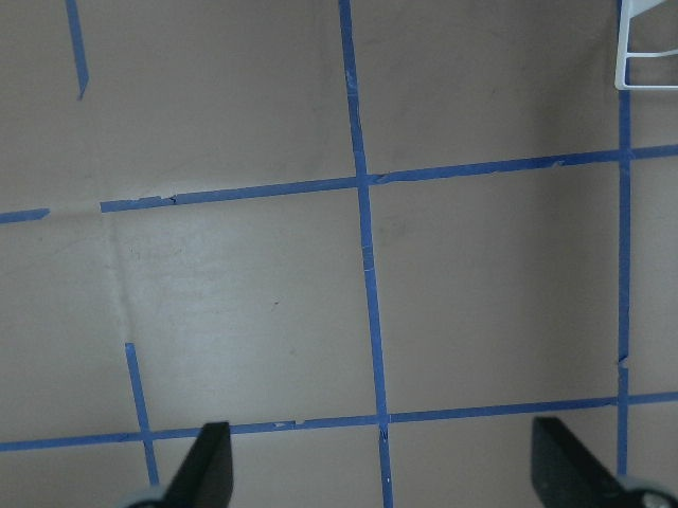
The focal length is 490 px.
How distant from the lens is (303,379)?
1.616 ft

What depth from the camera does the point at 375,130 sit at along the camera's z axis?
0.45 meters

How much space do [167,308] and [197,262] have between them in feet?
0.18

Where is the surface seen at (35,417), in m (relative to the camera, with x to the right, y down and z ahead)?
(-0.323, 0.174, 0.509)

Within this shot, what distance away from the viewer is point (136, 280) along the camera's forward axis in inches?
18.84

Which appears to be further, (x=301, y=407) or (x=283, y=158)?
(x=301, y=407)

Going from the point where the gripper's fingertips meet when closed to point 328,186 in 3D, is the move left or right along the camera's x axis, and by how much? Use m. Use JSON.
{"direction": "left", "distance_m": 0.026}

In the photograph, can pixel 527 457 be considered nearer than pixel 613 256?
No

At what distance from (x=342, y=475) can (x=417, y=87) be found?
1.295 ft

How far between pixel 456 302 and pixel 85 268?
36.2 cm

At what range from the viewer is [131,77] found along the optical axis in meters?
0.44

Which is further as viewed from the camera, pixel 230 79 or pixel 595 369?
pixel 595 369

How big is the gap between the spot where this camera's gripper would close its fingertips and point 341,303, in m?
0.32

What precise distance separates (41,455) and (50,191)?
28.4 centimetres

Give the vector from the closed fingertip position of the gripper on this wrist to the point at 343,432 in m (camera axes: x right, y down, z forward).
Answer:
(-0.012, 0.127, 0.343)

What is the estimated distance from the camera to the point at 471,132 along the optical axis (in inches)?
17.48

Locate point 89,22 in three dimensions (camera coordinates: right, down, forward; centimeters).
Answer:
(-22.9, -20.4, 43.6)

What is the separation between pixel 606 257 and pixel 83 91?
0.51 metres

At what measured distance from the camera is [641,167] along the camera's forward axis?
444mm

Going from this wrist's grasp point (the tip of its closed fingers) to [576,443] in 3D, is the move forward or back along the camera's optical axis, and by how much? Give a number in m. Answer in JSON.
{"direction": "back", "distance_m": 0.032}

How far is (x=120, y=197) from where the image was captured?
464mm

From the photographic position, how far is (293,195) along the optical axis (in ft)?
1.51

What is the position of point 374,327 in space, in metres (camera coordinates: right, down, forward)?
(0.029, 0.075, 0.481)

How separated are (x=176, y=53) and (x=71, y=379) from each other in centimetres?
34.0

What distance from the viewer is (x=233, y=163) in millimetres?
456
